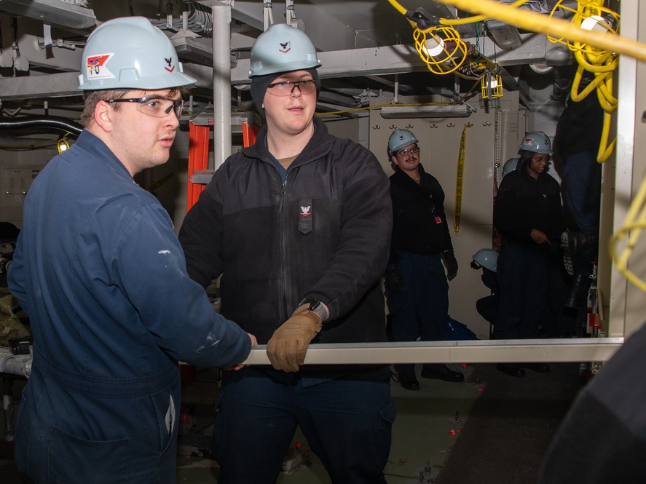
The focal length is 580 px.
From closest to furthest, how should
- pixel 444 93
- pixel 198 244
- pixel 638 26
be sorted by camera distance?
pixel 638 26, pixel 198 244, pixel 444 93

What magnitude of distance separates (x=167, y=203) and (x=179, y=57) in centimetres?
437

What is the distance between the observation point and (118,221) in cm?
130

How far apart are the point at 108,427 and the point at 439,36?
7.24ft

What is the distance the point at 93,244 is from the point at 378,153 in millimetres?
4656

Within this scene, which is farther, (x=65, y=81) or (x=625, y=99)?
(x=65, y=81)

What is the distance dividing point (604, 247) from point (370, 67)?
186 cm

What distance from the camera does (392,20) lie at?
164 inches

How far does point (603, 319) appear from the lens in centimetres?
184

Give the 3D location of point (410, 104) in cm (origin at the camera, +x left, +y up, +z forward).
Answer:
(-82, 129, 541)

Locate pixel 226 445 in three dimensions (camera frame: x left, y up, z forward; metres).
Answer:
(0.32, -0.67, 1.91)

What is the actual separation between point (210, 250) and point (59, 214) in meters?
0.76

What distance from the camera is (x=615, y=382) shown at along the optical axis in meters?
0.67

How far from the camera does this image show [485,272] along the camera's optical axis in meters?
5.46

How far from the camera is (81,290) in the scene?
52.5 inches

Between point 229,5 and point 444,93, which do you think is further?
point 444,93

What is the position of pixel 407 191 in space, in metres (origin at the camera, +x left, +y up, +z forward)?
(-0.70, 0.41, 4.76)

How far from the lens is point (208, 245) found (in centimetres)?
206

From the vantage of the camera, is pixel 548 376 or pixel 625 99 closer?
pixel 625 99

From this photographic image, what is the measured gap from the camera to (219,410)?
2.02 m

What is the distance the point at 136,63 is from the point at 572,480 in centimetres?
133

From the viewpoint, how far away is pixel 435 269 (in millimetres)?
4752

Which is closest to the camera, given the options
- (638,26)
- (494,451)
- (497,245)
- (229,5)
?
(638,26)
